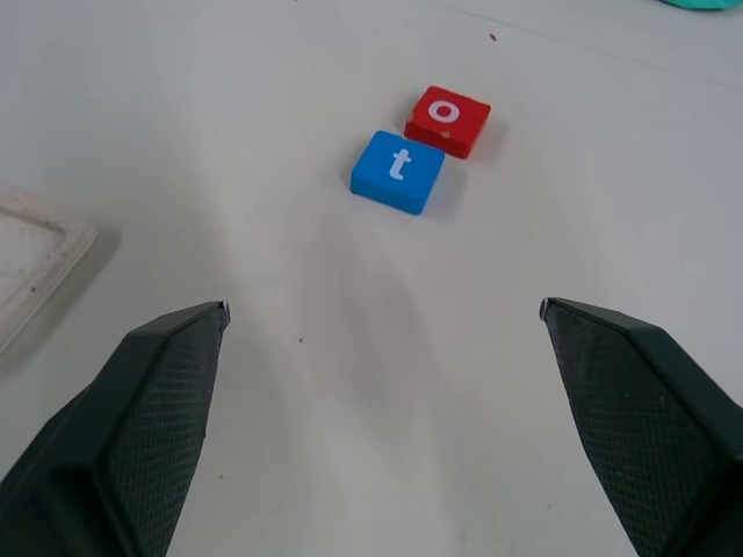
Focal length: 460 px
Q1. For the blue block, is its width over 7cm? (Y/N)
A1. N

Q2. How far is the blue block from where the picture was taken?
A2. 19cm

